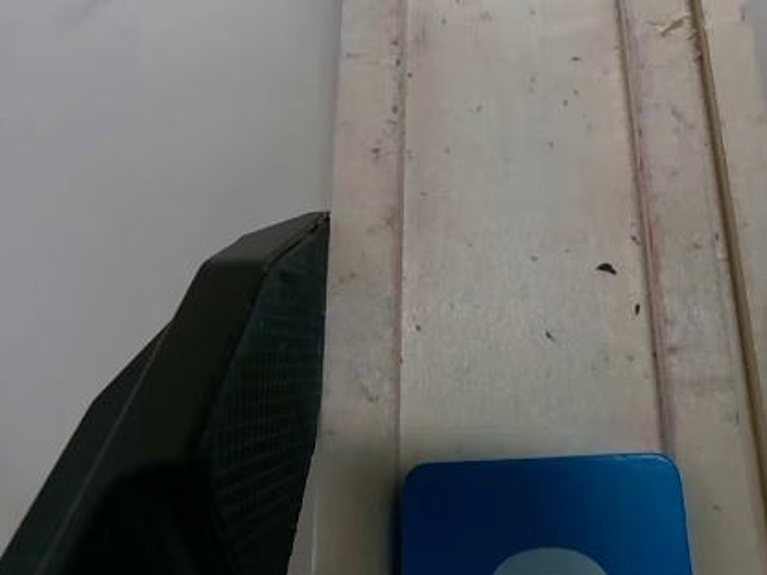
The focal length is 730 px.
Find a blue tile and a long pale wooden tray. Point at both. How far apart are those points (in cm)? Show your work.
Blue tile: pixel (520, 542), depth ≈ 8.1 cm
Long pale wooden tray: pixel (561, 279), depth ≈ 9.8 cm
Difference across the image ≈ 2.9 cm
Depth difference = 9.8 - 8.1 = 1.7 cm
Total distance = √(difference across the image² + depth difference²) = √(2.9² + 1.7²) = 3.4 cm
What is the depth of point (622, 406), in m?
0.09
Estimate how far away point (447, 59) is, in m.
0.11
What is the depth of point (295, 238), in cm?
9.2
